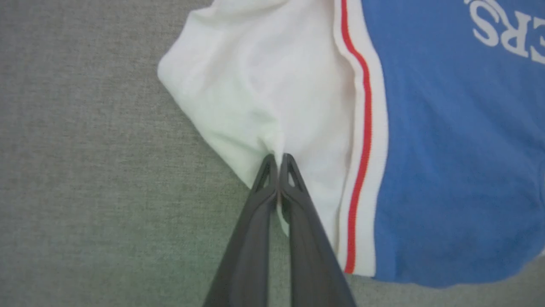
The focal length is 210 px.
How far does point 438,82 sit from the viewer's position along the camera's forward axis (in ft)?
0.394

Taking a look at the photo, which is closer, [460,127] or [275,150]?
[275,150]

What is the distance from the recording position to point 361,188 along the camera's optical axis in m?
0.106

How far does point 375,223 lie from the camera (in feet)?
0.347

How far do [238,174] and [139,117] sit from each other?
55 mm

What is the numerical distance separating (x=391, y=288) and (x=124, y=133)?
0.520ft

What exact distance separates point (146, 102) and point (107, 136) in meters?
0.024

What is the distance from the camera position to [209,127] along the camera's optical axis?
0.099 meters

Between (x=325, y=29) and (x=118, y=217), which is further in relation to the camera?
(x=325, y=29)

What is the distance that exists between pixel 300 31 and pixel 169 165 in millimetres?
97

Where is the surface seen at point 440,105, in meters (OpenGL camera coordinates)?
(0.098, 0.023, -0.118)

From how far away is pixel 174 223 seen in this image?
0.318 ft

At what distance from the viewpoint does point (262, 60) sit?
0.343 feet

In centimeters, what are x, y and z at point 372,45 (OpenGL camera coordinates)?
(5.6, 5.6, -11.4)

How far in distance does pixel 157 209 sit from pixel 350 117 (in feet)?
0.351

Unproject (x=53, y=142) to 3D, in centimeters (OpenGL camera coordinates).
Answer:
(-10.4, 0.1, -9.5)

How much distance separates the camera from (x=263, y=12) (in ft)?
0.351

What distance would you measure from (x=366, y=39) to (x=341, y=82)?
2.8 cm

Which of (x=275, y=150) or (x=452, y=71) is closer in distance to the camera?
(x=275, y=150)

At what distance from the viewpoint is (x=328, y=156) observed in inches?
4.19

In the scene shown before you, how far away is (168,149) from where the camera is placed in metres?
0.099
